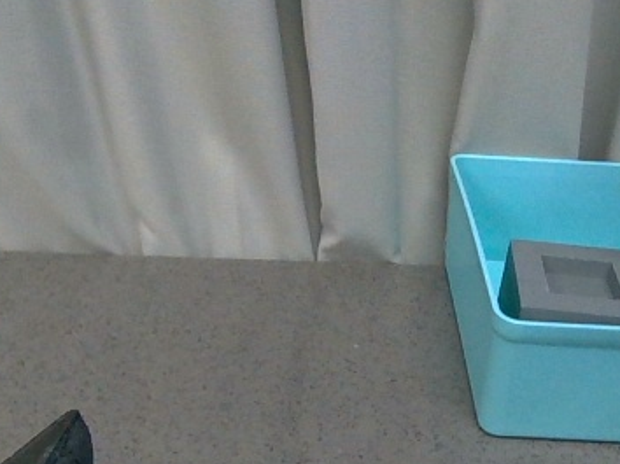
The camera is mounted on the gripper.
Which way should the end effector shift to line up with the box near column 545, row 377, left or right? right
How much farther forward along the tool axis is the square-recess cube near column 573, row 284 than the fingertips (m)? 0.345 m
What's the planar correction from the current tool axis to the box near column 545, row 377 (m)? right by 0.135 m / down by 0.188 m
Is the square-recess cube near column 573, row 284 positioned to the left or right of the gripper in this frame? right
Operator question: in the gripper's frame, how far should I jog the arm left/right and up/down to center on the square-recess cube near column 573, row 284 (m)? right by 0.174 m / down by 0.166 m
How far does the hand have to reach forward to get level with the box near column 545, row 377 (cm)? 26.7 cm
